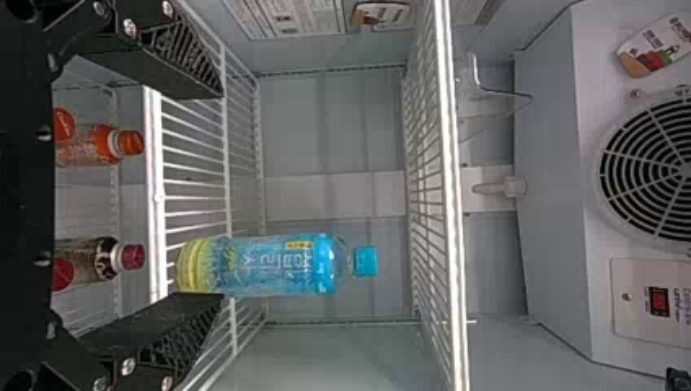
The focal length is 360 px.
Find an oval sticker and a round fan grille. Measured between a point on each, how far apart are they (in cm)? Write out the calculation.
Oval sticker: at (655, 44), depth ≈ 39.7 cm
Round fan grille: at (644, 175), depth ≈ 39.8 cm
Gap across the image ≈ 14.8 cm
Depth gap = 39.8 - 39.7 = 0.1 cm
Total distance = √(gap across the image² + depth gap²) = √(14.8² + 0.1²) = 14.8 cm
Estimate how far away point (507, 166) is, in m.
0.64
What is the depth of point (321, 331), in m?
0.62
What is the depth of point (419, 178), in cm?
54.3
